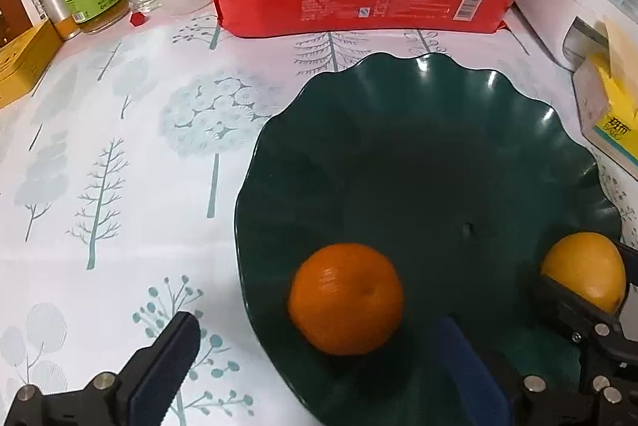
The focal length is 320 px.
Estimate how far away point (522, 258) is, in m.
0.151
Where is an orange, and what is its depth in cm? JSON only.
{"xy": [344, 293], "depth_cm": 11.0}
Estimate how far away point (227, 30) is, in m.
0.223
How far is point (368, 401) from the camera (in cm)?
11.7
